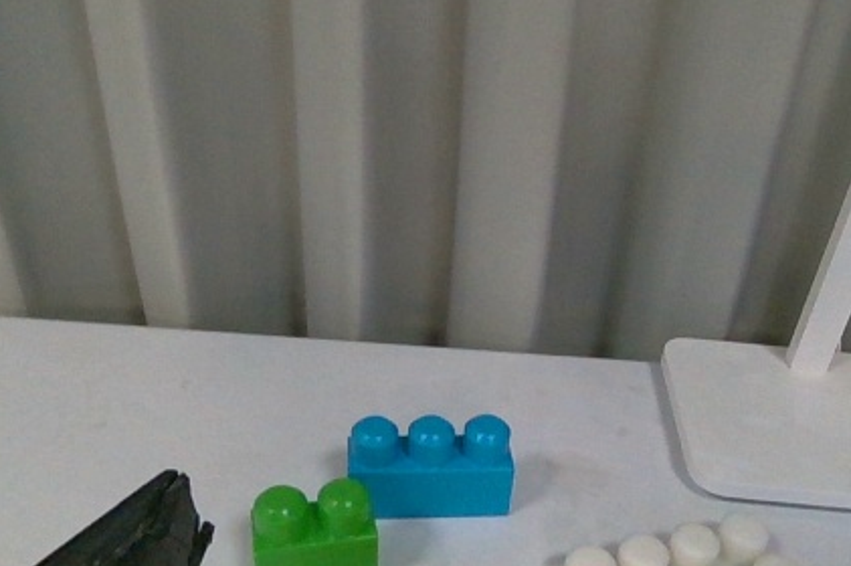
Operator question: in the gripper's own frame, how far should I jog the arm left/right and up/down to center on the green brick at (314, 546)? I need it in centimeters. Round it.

8 centimeters to the left, then 23 centimeters down

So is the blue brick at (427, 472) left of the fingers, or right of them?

left

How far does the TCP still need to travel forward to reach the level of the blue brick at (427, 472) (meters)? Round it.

0.29 meters

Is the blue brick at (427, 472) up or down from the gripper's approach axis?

down

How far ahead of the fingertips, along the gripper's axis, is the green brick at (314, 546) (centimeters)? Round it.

23 centimeters

